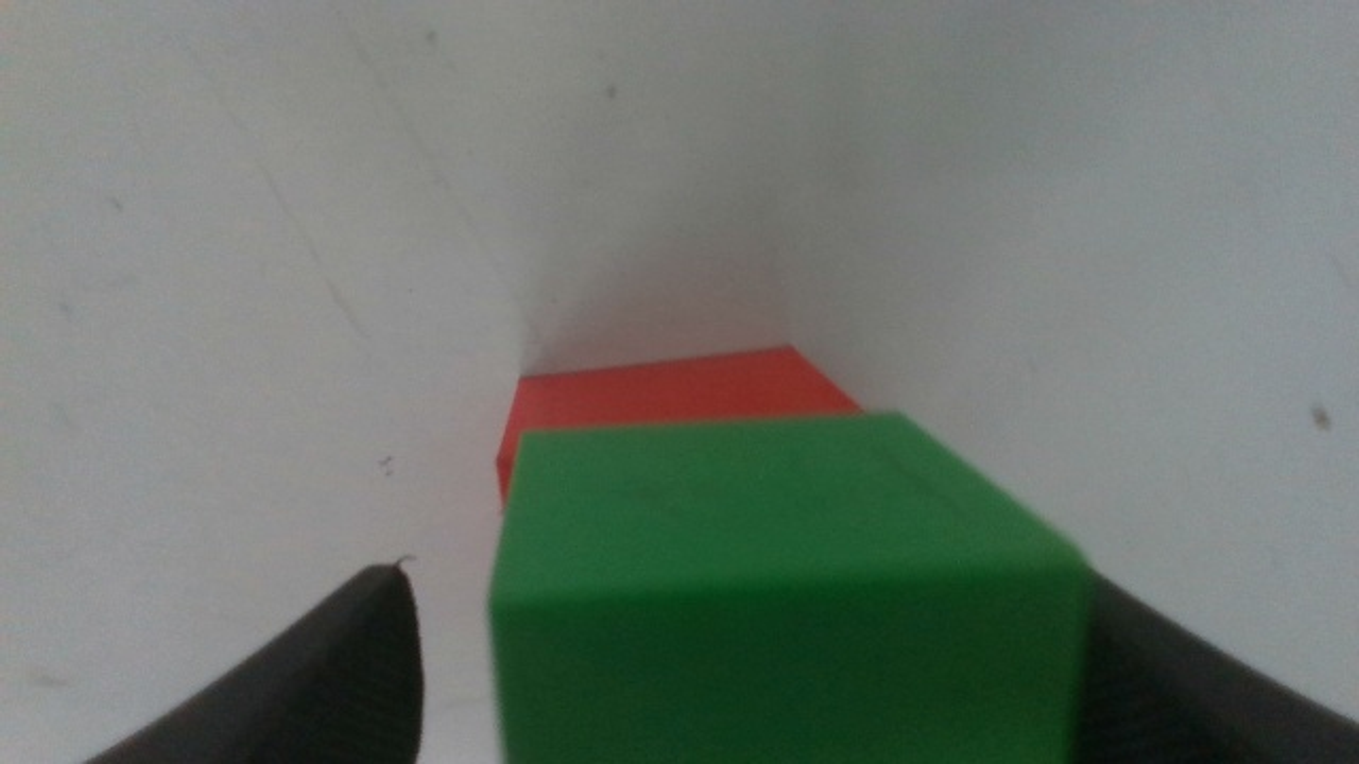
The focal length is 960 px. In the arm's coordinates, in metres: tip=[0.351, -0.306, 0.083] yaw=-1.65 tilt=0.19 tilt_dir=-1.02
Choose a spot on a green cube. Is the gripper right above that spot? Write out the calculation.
Green cube: at (786, 584)
Spot straight below the gripper: (647, 465)
Offset right in the picture ≈ 0.001 m
Offset up in the picture ≈ 0.021 m (measured in the arm's xy plane; from this camera angle, the point appears below the landing spot)
Picture right, in the arm's axes = (cos(yaw), sin(yaw)) = (cos(-1.65), sin(-1.65)) = (-0.079, -0.997)
Picture up, in the arm's axes = (-sin(yaw), cos(yaw)) = (0.997, -0.079)
Move = offset right × picture right + offset up × picture up = 0.001 × (-0.079, -0.997) + 0.021 × (0.997, -0.079) = (0.021, -0.003) m
New position = tip + move = (0.351, -0.306) + (0.021, -0.003) = (0.372, -0.309) m
Distance to move = √(0.021² + (-0.003)²) = 0.021 m
Lined up (within 0.02 m)? 0.021 ≥ 0.02, so no
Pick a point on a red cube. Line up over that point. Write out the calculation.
Red cube: at (669, 404)
Spot straight below the gripper: (647, 465)
Offset right in the picture ≈ 0.003 m
Offset up in the picture ≈ 0.016 m
Picture right, in the arm's axes = (cos(yaw), sin(yaw)) = (cos(-1.65), sin(-1.65)) = (-0.079, -0.997)
Picture up, in the arm's axes = (-sin(yaw), cos(yaw)) = (0.997, -0.079)
Move = offset right × picture right + offset up × picture up = 0.003 × (-0.079, -0.997) + 0.016 × (0.997, -0.079) = (0.016, -0.004) m
New position = tip + move = (0.351, -0.306) + (0.016, -0.004) = (0.367, -0.310) m
Distance to move = √(0.016² + (-0.004)²) = 0.016 m
Already lined up (within 0.02 m)? 0.016 < 0.02, so yes
